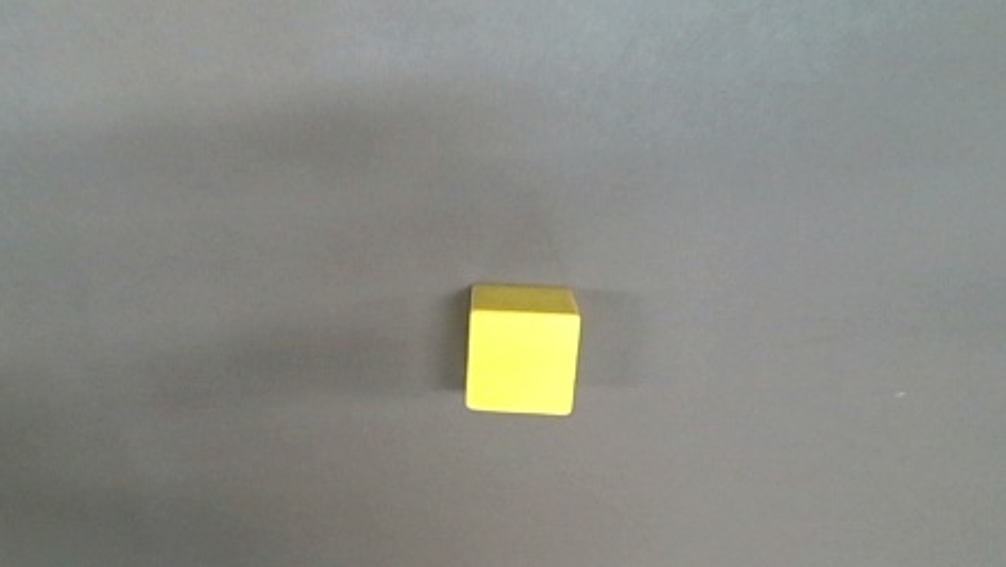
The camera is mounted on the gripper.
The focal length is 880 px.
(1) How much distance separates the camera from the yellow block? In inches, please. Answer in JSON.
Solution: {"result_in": 15.5}
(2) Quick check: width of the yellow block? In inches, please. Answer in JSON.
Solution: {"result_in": 1.9}
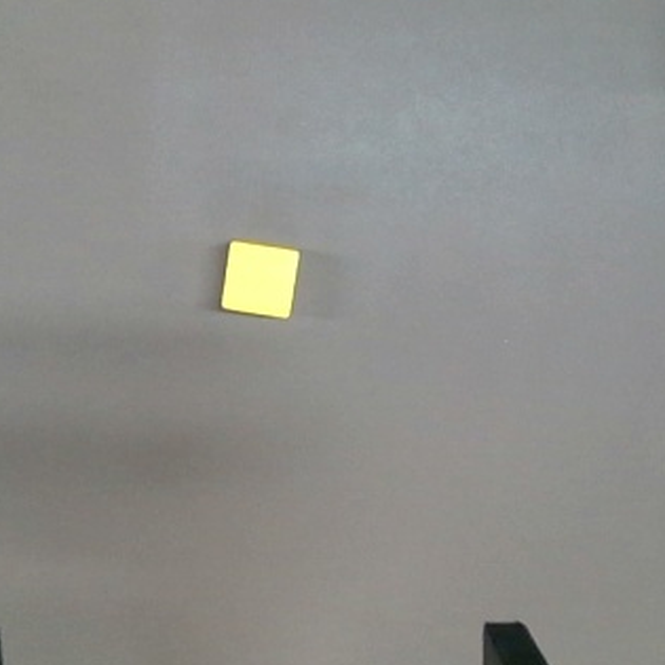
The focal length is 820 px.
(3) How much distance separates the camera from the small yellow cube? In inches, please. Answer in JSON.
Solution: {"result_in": 23.0}
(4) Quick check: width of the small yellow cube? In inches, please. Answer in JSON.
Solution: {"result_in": 1.9}
